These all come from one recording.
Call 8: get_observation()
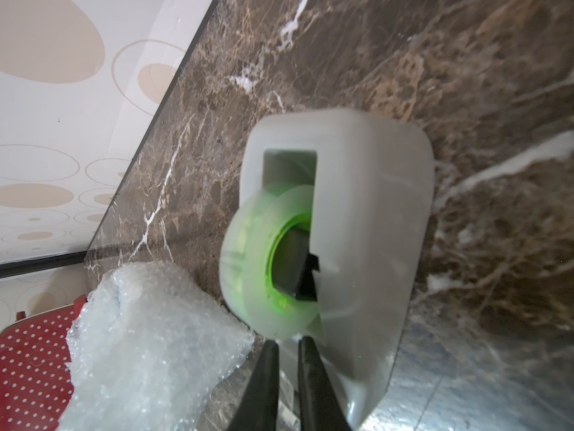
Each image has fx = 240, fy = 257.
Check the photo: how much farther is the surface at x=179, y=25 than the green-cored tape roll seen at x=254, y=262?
Roughly 15.0cm
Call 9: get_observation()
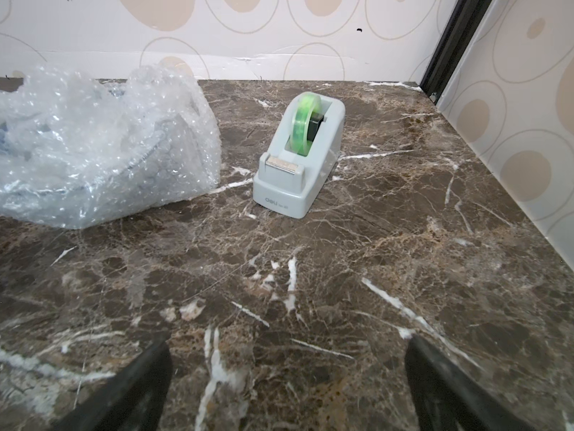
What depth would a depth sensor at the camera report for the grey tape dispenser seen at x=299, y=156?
Roughly 21.2cm
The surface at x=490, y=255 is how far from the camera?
Roughly 20.1cm
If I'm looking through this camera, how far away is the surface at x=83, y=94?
Roughly 14.6cm
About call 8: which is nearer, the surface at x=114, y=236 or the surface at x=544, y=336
The surface at x=544, y=336
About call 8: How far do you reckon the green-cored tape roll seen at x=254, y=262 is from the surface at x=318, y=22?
Roughly 11.4cm
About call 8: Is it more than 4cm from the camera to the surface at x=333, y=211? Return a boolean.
True
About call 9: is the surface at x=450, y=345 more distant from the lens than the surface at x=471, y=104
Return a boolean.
False
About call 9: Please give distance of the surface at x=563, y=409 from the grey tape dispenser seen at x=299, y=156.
Roughly 22.8cm
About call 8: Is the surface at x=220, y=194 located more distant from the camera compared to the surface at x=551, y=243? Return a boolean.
True
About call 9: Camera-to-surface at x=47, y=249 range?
Roughly 18.4cm
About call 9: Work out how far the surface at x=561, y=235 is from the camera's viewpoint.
Roughly 25.5cm
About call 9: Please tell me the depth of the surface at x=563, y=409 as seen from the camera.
Roughly 14.2cm
